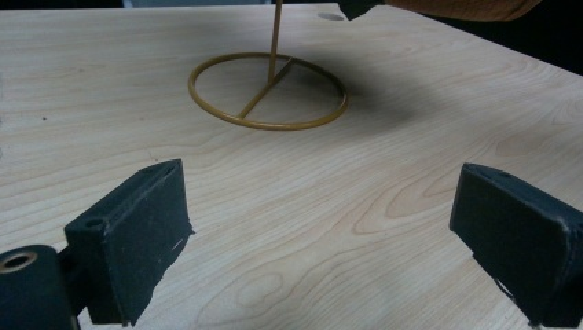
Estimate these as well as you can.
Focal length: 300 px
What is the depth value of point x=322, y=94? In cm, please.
Maybe 31.0 cm.

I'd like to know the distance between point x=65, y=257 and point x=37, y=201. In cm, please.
Roughly 14.5 cm.

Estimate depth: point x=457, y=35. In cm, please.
Approximately 57.3 cm.

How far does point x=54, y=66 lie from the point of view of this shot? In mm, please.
Roughly 287 mm.

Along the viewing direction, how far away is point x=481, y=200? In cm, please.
It's roughly 8.1 cm from the lens.

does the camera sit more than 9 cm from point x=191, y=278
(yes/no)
Yes

